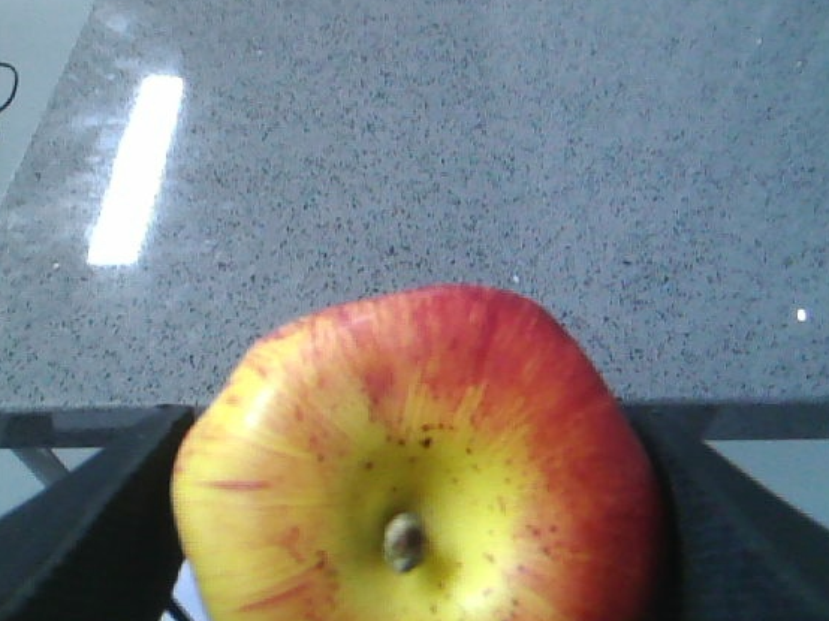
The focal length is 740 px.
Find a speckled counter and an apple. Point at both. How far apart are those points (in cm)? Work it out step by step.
Speckled counter: at (434, 120), depth ≈ 46.1 cm
Apple: at (419, 434), depth ≈ 9.4 cm
Difference in the image plane ≈ 11.9 cm
Depth difference = 46.1 - 9.4 = 36.7 cm
Distance = √(difference in the image plane² + depth difference²) = √(11.9² + 36.7²) = 38.6 cm
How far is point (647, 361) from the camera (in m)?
0.35
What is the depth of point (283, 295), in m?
0.37
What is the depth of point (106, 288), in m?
0.37
